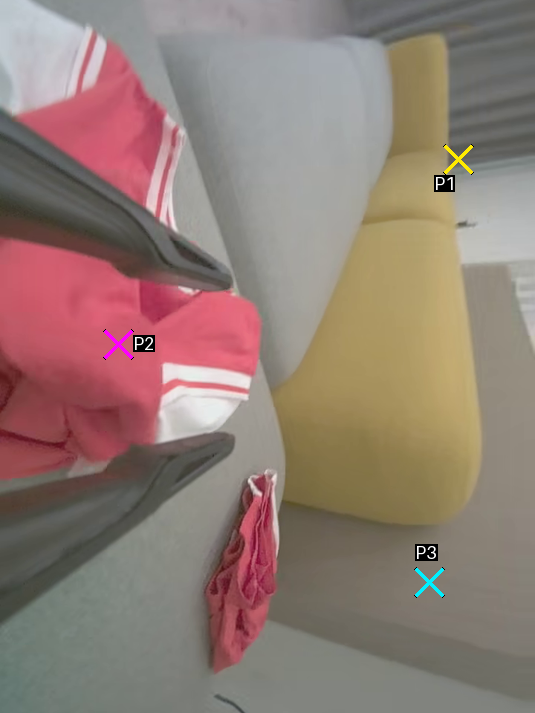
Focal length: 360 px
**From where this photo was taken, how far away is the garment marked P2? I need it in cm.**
12.9

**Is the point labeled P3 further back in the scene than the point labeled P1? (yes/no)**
No

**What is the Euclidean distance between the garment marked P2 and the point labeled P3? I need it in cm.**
81.4

